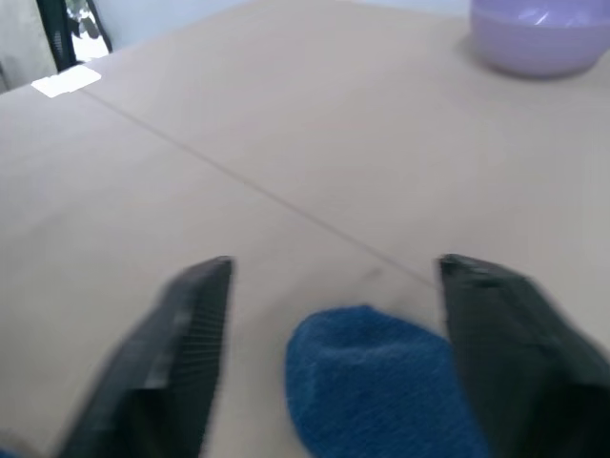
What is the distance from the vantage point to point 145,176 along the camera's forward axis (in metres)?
0.304

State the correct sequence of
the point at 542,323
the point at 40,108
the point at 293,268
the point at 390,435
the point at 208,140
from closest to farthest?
the point at 542,323 < the point at 390,435 < the point at 293,268 < the point at 208,140 < the point at 40,108

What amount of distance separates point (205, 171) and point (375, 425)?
226mm

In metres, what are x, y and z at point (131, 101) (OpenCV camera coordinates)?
(-0.192, -0.145, 0.424)

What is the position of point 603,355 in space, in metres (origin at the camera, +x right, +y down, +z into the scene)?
(0.052, 0.022, 0.063)

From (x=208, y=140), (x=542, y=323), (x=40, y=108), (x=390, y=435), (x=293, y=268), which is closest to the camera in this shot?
(x=542, y=323)

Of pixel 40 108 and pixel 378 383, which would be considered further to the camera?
pixel 40 108

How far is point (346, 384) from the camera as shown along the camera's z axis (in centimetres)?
14.3

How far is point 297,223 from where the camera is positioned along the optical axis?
0.242m

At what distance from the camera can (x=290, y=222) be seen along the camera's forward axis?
243mm

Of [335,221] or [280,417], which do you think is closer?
[280,417]

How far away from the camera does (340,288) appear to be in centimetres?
19.8

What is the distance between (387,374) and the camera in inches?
5.73

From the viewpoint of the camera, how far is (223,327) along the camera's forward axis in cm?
8.9

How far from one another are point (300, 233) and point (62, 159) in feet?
0.835

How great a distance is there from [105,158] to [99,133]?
0.060m

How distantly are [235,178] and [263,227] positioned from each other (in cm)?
6.2

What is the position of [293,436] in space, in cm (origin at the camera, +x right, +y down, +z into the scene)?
(-0.2, 7.6, 13.7)

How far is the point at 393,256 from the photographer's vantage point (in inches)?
8.37

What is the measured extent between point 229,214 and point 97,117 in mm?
253

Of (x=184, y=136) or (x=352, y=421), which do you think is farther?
(x=184, y=136)

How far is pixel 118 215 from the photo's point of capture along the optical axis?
27.0 centimetres
